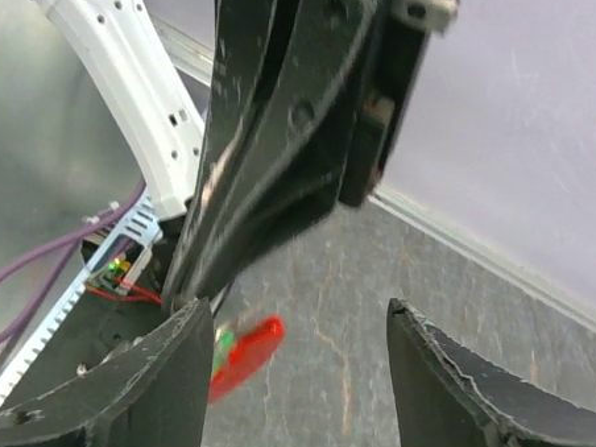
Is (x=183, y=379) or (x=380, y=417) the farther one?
(x=380, y=417)

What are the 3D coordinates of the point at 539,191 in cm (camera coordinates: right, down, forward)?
(30.8, -4.0, 72.1)

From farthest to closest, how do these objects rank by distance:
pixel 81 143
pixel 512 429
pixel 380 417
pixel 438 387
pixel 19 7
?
pixel 19 7
pixel 81 143
pixel 380 417
pixel 438 387
pixel 512 429

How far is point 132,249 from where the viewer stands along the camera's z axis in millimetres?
565

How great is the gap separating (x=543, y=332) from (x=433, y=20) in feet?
2.090

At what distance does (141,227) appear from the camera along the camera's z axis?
0.580 meters

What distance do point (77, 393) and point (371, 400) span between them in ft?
1.724

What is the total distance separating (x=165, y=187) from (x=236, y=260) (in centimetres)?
25.7

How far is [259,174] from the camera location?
0.184 meters

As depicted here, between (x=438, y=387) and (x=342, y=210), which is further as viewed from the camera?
(x=342, y=210)

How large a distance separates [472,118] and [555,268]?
0.275 metres

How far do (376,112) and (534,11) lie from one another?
1.500 feet

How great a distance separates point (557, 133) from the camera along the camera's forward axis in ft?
2.154

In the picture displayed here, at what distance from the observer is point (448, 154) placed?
2.400ft

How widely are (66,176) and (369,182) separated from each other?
1.454 ft

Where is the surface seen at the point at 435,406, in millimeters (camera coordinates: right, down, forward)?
(23, 30, 92)

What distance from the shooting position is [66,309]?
0.508 m

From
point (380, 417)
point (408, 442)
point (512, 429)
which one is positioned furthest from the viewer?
point (380, 417)

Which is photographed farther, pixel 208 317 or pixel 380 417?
pixel 380 417

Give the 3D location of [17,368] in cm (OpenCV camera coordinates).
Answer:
(-23.2, 12.0, 46.8)

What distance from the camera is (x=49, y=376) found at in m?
0.472

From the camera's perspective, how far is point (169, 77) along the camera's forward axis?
44.0 centimetres

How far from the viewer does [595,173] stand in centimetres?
67.4
